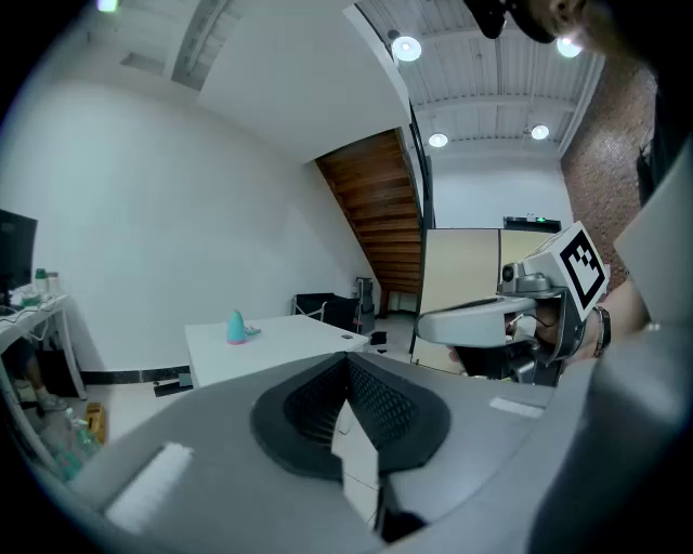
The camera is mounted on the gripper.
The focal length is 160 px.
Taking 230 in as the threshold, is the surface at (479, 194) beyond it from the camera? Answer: No
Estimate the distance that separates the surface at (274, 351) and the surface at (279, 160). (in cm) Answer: ~197.7 cm
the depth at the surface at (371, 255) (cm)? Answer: About 338.5 cm.
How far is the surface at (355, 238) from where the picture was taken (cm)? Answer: The camera is 303.6 cm from the surface at (355, 238).
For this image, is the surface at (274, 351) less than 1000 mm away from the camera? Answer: Yes
